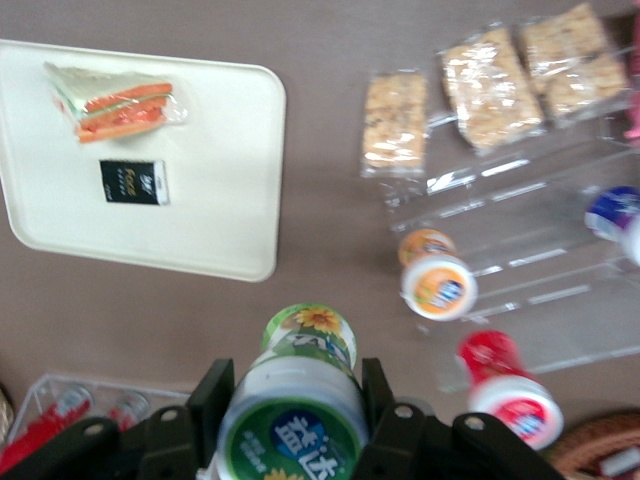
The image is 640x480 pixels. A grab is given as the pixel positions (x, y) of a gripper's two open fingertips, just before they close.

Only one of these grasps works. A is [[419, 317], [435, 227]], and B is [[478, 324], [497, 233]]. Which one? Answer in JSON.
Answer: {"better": "A", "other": "misses"}

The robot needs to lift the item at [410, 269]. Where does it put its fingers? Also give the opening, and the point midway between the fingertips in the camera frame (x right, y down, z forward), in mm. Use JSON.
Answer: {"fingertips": [[392, 288], [478, 262]], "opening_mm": 78, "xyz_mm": [97, 31, 340]}

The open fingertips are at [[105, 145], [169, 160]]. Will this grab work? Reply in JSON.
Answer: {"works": false, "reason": "slips"}

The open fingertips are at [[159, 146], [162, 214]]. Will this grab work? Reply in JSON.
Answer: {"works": true}

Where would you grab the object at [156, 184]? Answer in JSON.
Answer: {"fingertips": [[126, 150], [142, 207]]}

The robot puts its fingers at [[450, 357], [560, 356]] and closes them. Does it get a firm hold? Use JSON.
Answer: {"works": false, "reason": "slips"}

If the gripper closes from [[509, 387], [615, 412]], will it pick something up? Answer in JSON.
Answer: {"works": false, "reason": "finger_hits_object"}

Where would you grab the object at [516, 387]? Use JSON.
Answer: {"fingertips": [[448, 389], [561, 380]]}

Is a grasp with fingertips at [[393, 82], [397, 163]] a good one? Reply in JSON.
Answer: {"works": false, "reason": "finger_hits_object"}

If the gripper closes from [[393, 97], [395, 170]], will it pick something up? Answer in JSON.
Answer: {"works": false, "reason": "slips"}

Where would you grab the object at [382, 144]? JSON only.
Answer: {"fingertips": [[356, 121], [435, 126]]}

